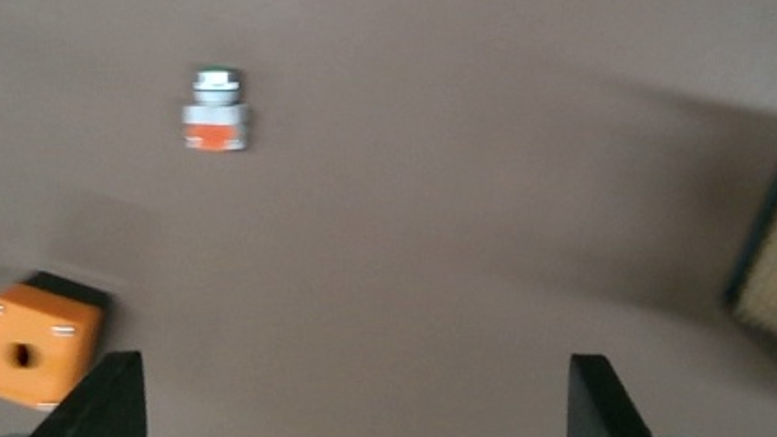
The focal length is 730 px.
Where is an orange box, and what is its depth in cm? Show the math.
Position in the image: (36, 333)
Edge pixels: (16, 402), (53, 275)
Span in pixels = sqrt((53 - 16)^2 + (402 - 275)^2) = 132 px
Real span ≈ 10.0 cm
Depth = focal length * real span / span in pixels = 730 * 10.0 / 132 = 55.3 cm
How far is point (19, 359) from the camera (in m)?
0.555
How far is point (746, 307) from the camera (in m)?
0.546
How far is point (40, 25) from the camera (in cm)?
57.7
